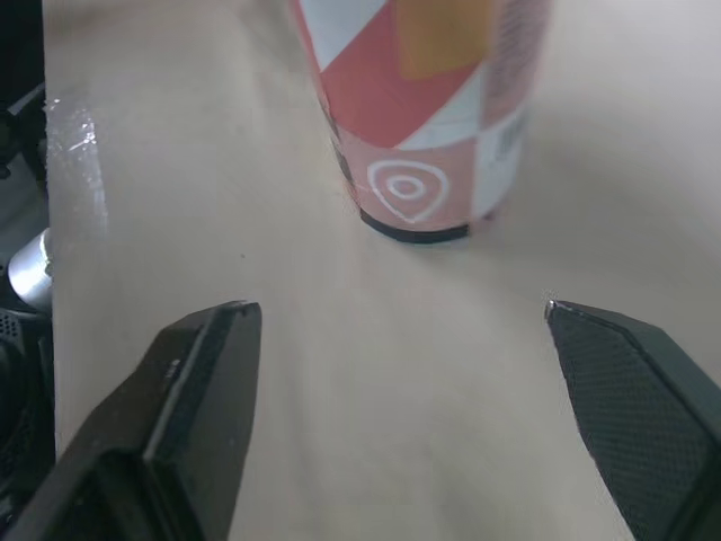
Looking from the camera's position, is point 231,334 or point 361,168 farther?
point 361,168

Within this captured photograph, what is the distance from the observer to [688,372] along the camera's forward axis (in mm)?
66

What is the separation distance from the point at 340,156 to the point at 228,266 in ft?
0.21

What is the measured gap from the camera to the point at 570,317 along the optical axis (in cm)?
9.0

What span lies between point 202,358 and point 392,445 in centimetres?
8.1

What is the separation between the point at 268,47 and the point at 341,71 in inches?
5.95

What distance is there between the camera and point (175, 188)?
0.624 feet

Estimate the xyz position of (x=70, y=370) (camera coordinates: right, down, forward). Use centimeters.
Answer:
(-10.6, 3.5, 15.8)

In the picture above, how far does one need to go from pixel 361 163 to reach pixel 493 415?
83 millimetres

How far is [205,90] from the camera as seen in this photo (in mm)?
218

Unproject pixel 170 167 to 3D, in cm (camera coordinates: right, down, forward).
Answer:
(-8.6, -4.8, 19.6)

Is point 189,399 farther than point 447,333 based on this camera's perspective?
No

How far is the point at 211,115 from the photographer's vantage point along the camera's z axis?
0.683ft

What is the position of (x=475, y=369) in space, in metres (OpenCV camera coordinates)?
(0.035, 0.030, 0.137)

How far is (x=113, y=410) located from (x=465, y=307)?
0.11 m

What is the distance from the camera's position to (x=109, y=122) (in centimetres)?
21.9

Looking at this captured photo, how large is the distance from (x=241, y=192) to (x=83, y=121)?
110 mm

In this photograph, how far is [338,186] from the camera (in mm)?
178

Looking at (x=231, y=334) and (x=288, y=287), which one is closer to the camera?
(x=231, y=334)

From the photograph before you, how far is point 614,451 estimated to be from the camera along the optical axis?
7.5 centimetres

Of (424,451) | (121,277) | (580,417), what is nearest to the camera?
(580,417)

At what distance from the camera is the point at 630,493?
2.77 inches

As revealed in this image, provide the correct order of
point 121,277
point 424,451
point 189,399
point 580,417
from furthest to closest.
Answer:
point 121,277, point 424,451, point 580,417, point 189,399
